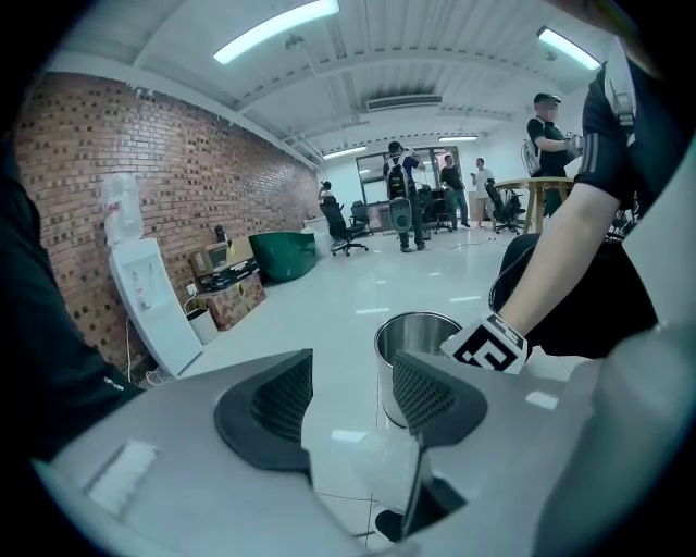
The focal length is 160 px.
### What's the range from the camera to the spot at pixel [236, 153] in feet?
5.7

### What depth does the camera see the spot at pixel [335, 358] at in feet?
2.5

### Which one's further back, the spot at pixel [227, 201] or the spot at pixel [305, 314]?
spot at pixel [227, 201]

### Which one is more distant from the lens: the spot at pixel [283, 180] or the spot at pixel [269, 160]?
spot at pixel [283, 180]

